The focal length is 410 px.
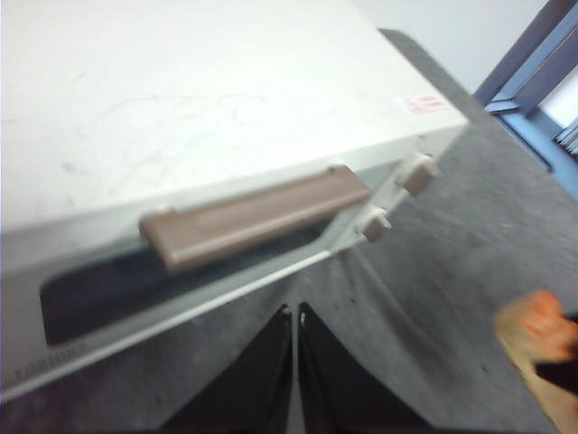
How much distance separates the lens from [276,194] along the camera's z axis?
0.22 metres

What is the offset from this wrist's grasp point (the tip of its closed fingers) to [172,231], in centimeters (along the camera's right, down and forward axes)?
(-5.4, -2.1, 4.8)

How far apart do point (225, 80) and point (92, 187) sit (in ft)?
0.37

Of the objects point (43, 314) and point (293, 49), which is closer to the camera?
point (43, 314)

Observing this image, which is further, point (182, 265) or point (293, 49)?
point (293, 49)

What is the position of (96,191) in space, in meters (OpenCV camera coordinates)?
(-0.079, -0.010, 0.163)

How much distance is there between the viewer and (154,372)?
327 mm

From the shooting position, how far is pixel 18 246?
15.1 centimetres

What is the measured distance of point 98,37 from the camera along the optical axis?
0.22 metres

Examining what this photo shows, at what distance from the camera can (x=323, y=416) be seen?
0.07 metres

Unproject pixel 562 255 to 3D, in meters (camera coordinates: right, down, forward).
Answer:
(0.435, 0.062, 0.674)

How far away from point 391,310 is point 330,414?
41.2cm

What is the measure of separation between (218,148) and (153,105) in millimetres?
39

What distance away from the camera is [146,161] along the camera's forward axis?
18.2 cm

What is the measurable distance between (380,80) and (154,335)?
0.912 feet

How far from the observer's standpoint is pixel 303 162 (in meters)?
0.23

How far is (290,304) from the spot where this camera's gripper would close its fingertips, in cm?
29.0

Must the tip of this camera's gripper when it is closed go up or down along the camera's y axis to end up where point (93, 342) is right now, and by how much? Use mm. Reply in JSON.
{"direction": "down", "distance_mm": 55}

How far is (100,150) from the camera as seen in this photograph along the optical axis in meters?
0.17

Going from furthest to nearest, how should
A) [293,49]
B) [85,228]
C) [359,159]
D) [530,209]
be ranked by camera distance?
[530,209] > [293,49] > [359,159] > [85,228]

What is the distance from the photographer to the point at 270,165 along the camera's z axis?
0.21 metres

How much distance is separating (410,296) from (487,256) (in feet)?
0.59

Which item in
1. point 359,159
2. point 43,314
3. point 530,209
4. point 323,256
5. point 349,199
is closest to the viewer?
point 43,314

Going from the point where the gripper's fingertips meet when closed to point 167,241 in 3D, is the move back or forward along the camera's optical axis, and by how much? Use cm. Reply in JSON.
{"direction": "forward", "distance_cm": 4.4}

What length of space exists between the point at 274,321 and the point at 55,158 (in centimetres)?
11.9

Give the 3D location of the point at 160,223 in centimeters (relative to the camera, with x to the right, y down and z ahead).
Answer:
(-6.0, 0.3, 18.1)

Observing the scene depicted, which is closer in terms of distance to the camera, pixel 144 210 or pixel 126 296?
pixel 144 210
